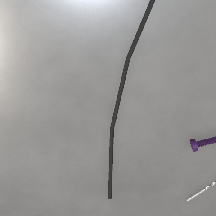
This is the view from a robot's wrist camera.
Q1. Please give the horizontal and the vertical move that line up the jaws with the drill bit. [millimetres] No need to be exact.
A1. right: 117 millimetres and down: 174 millimetres

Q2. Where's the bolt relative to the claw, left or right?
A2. right

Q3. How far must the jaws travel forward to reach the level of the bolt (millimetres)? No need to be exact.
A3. 170 millimetres

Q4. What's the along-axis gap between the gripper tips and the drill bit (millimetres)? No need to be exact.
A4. 177 millimetres

